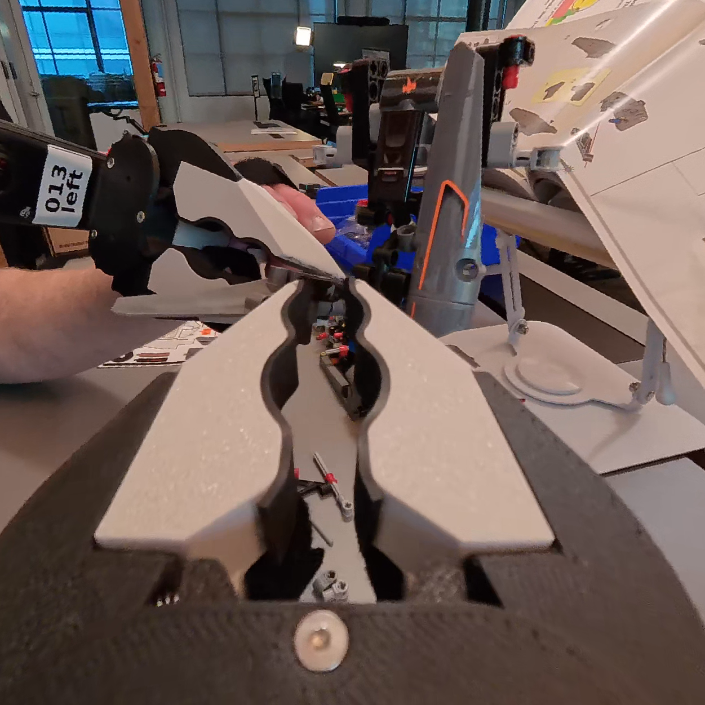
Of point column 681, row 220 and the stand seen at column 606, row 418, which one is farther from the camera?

The stand seen at column 606, row 418.

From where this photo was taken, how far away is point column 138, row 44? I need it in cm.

407.0 cm.

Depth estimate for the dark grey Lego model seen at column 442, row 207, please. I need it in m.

0.158 m.

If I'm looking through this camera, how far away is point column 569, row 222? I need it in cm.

33.7 cm.

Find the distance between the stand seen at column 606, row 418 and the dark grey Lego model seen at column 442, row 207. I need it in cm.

33.9 cm.

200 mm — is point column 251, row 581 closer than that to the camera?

Nope.

